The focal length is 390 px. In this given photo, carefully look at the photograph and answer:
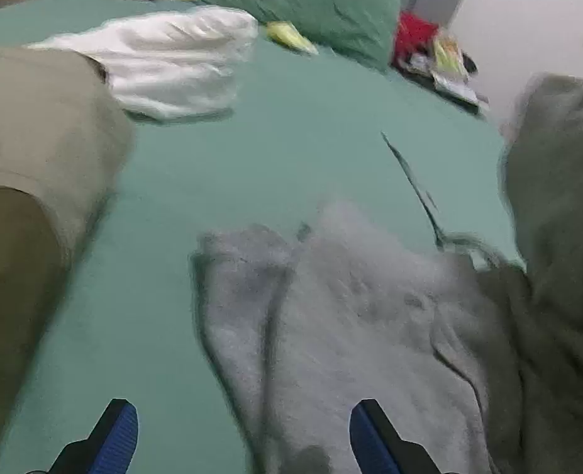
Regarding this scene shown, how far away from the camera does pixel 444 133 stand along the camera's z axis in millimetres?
744

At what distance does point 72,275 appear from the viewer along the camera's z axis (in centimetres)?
17.1

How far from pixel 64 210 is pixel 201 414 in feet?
0.319

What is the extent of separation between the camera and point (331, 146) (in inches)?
16.13

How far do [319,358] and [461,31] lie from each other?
215.9 cm

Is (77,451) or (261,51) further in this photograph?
(261,51)

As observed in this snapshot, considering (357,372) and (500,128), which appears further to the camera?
(500,128)

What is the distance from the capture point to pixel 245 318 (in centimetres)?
18.9

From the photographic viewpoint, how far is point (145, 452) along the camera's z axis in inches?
4.80

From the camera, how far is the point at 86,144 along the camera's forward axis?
0.142 metres

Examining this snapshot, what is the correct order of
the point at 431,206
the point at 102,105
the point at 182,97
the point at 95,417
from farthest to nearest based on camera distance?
the point at 431,206, the point at 182,97, the point at 102,105, the point at 95,417

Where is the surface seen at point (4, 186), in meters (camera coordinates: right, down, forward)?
(-0.087, -0.020, 0.097)

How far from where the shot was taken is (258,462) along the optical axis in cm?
13.6

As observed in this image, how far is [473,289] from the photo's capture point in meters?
0.258

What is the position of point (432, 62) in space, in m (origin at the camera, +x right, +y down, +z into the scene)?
(0.536, -0.666, 1.291)

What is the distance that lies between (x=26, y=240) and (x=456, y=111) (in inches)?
49.21

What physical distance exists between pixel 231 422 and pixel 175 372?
33 mm

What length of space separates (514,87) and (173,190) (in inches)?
94.20

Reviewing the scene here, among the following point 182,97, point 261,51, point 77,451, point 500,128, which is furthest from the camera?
point 500,128

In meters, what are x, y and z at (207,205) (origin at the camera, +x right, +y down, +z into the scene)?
(-0.055, -0.022, 0.253)

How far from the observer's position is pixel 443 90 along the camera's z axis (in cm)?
123.7

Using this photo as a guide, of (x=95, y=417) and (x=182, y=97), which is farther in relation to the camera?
(x=182, y=97)

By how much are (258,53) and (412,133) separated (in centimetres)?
31.1
